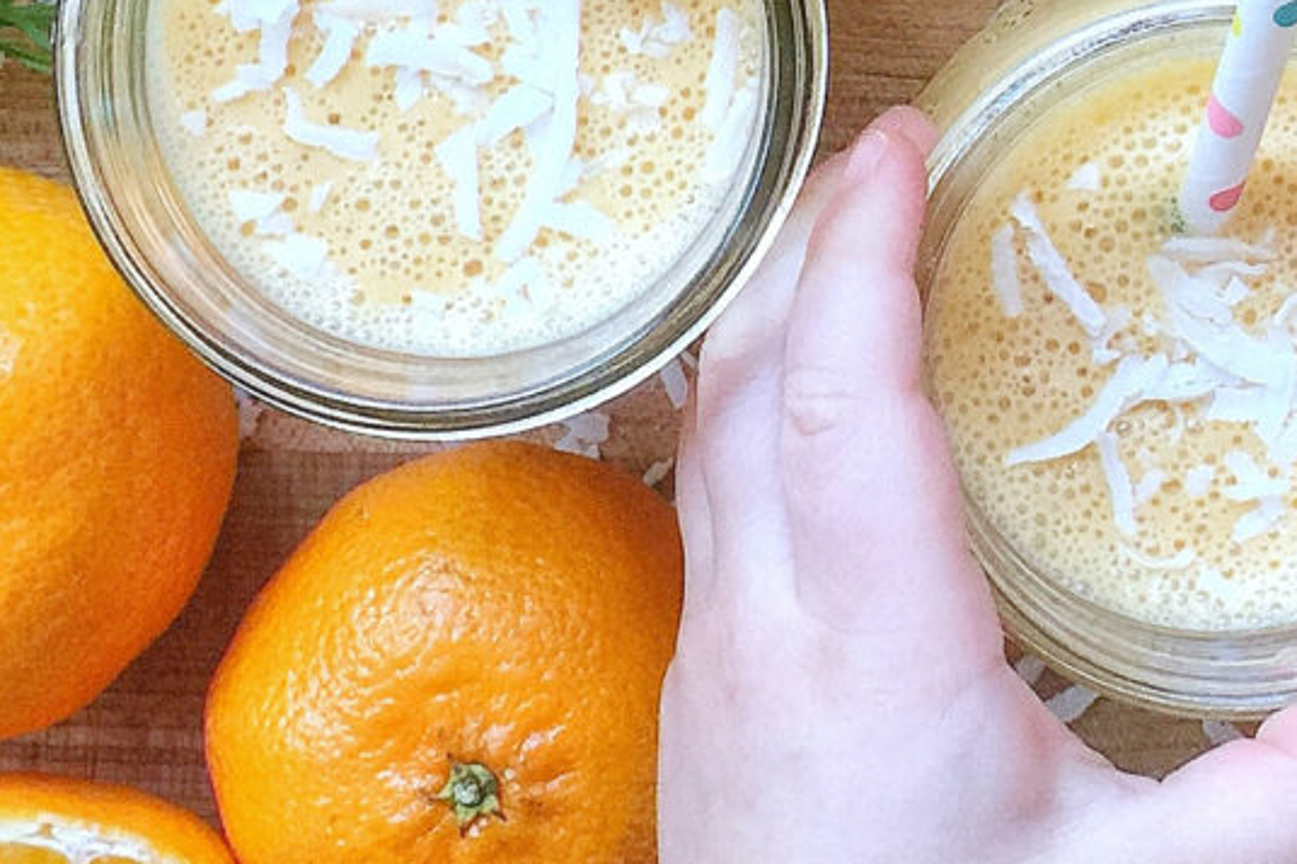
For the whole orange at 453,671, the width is 6.1 centimeters.
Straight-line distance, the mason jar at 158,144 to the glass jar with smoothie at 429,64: 3.3 centimeters.
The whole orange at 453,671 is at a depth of 39.5 centimeters.
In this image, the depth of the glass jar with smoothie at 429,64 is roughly 39.7 centimeters.
